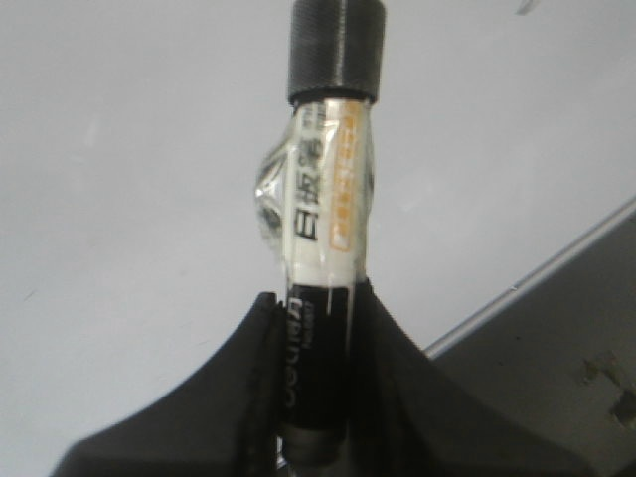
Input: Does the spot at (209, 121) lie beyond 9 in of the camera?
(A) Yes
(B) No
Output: (A) Yes
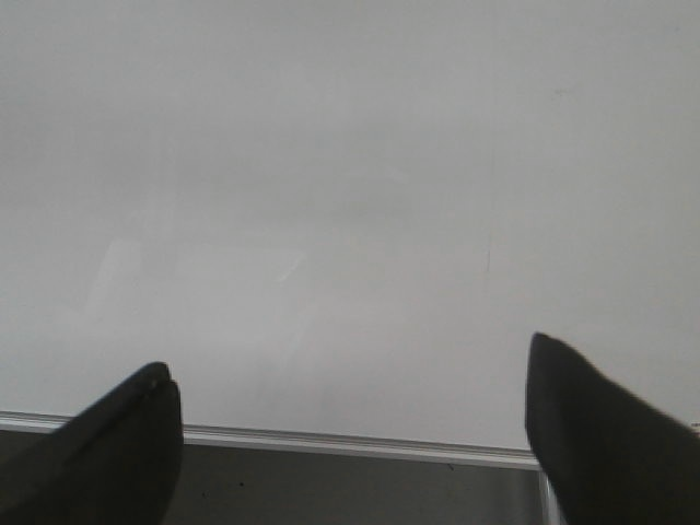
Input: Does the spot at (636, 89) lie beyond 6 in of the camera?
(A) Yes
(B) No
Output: (A) Yes
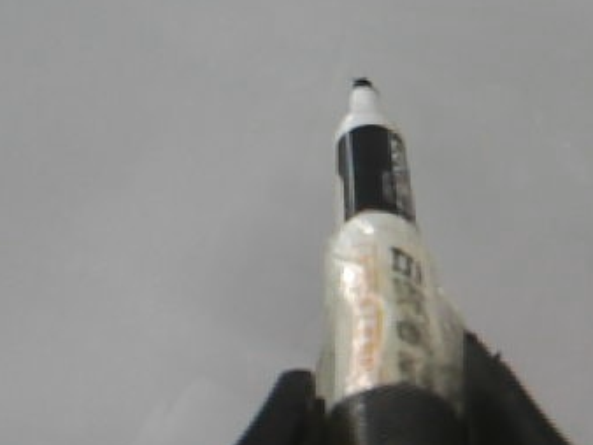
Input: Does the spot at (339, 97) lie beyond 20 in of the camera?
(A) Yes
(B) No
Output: (B) No
